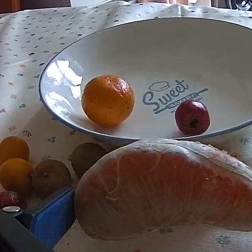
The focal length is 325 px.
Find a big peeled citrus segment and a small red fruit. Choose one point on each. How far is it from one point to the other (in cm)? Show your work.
Big peeled citrus segment: at (170, 189), depth ~ 12.3 cm
Small red fruit: at (192, 116), depth ~ 22.3 cm
Offset in the image plane ~ 3.1 cm
Depth offset = 22.3 - 12.3 = 10.0 cm
Distance = sqrt(offset in the image plane**2 + depth offset**2) = sqrt(3.1**2 + 10.0**2) = 10.5 cm
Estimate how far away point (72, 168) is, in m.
0.218
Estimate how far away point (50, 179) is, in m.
0.187
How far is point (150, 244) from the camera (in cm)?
16.9
